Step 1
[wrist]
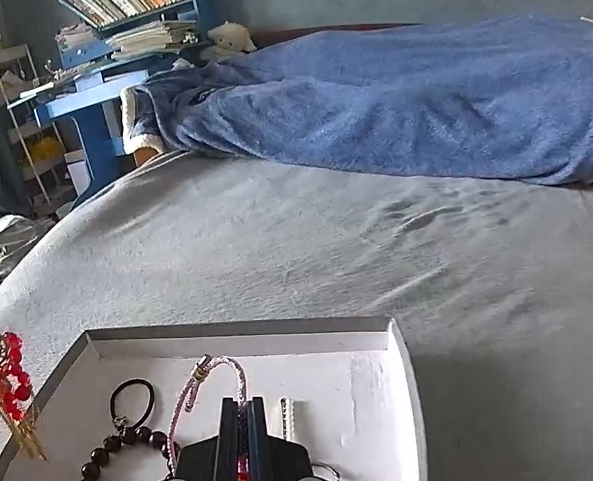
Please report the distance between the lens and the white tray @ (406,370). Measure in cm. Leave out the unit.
26.5
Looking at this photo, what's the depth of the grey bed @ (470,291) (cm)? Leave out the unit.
40.7
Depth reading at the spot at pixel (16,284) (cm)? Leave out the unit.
51.0
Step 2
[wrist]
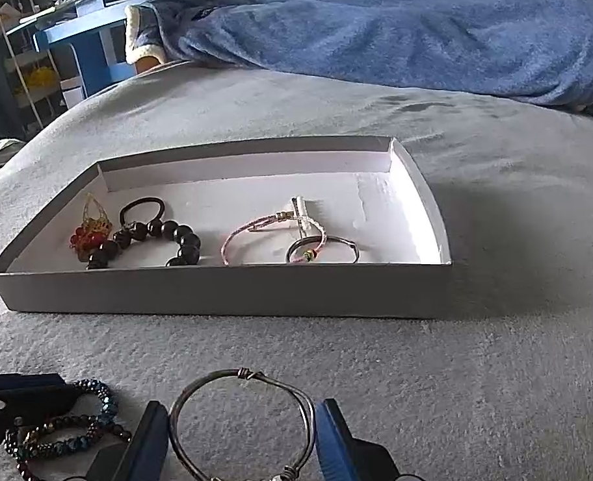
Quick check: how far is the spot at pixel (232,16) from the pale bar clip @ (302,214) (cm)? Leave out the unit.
87.1
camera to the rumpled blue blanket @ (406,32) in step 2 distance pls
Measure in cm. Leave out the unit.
80.8
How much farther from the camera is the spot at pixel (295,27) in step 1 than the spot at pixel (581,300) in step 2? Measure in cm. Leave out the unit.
129.0
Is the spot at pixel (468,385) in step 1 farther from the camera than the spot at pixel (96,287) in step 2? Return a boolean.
true
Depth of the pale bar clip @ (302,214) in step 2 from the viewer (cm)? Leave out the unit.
29.8
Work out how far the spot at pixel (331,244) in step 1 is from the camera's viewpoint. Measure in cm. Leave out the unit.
51.9
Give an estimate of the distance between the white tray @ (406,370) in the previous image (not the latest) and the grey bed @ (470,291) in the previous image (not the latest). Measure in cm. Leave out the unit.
18.5
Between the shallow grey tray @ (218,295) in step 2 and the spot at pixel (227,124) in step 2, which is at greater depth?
spot at pixel (227,124) in step 2
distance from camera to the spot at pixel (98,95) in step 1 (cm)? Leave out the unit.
136.5
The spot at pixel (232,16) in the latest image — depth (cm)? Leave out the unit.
93.1
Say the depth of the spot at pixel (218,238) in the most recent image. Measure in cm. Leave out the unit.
28.7
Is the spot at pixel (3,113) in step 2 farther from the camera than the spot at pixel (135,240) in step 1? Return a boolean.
true
